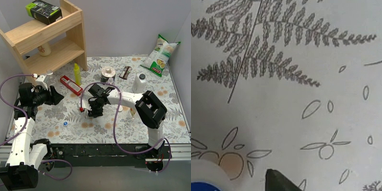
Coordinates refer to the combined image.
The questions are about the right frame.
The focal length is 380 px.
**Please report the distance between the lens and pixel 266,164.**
162 mm

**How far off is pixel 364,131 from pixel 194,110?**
73 mm

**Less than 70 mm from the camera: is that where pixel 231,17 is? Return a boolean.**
false

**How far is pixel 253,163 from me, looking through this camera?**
161 mm

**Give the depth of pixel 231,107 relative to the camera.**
153 mm

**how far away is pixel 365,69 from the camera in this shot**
163 mm

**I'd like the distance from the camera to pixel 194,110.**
149 mm

